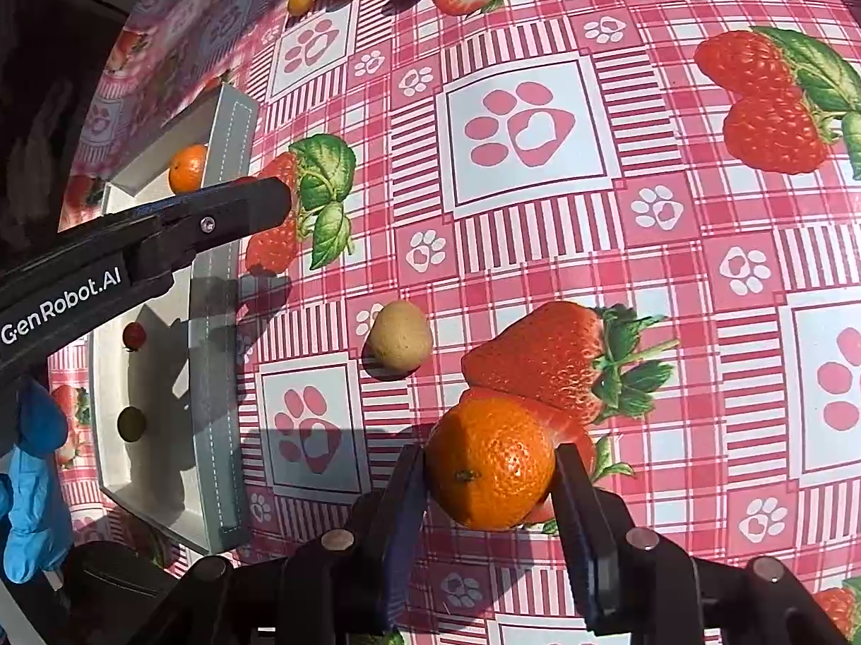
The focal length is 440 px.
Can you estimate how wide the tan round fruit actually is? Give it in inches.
1.0 in
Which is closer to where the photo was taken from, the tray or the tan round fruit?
The tan round fruit
